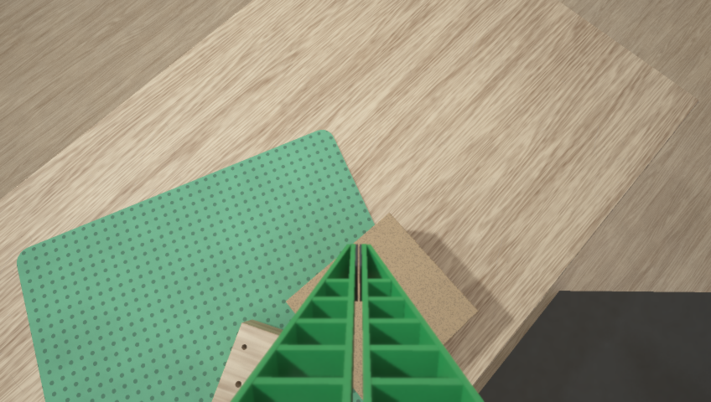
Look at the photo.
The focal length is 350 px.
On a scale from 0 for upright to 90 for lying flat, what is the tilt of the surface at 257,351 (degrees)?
approximately 90°
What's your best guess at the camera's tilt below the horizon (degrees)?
approximately 76°
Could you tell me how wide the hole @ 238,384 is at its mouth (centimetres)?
approximately 0.6 centimeters
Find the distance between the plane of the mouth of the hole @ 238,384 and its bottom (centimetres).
approximately 1.0 centimeters
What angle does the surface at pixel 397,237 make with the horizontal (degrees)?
approximately 0°
